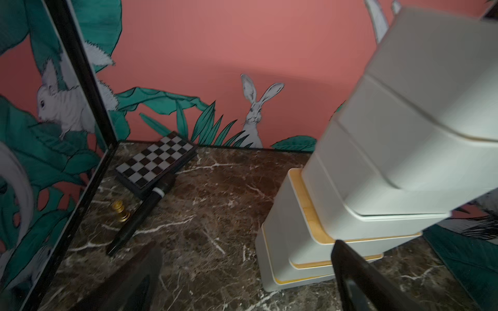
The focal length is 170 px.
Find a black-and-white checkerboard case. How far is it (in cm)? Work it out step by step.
Pixel: (163, 158)
Opposite edges: (126, 186), (183, 138)
Size in the image = sqrt((183 - 126)^2 + (186 - 138)^2) = 75 px
Actual size: about 24.0 cm
Depth = focal length * actual size / size in the image = 170 * 24.0 / 75 = 54.4 cm
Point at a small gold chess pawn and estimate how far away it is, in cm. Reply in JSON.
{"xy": [123, 214], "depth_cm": 46.3}
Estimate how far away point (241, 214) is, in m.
0.55
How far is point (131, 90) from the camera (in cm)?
57.6
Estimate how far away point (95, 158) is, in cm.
59.5
